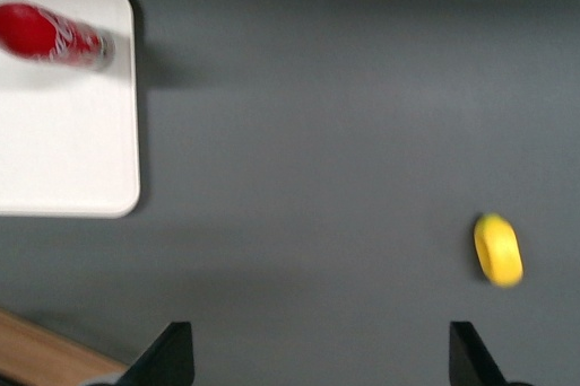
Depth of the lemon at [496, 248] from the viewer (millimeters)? 503 millimeters
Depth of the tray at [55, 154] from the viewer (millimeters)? 513 millimeters
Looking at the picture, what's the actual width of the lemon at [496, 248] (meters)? 0.050 meters
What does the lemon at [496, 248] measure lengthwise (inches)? 3.6 inches
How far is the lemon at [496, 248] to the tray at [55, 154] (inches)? 20.9 inches
